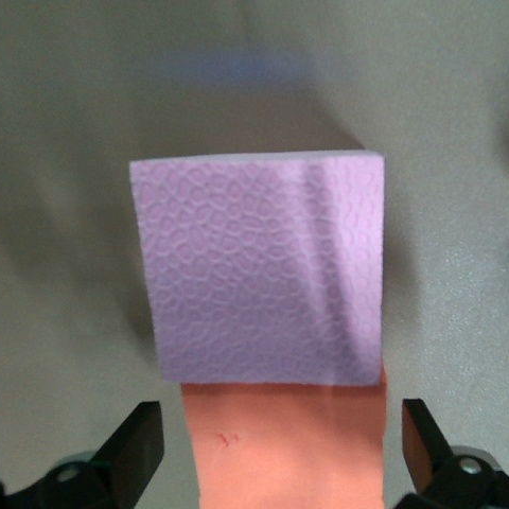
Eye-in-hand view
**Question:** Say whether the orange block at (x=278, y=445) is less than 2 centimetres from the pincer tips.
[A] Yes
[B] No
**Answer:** B

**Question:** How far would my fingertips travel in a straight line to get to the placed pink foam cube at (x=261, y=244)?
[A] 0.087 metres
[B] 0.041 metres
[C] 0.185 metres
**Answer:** A

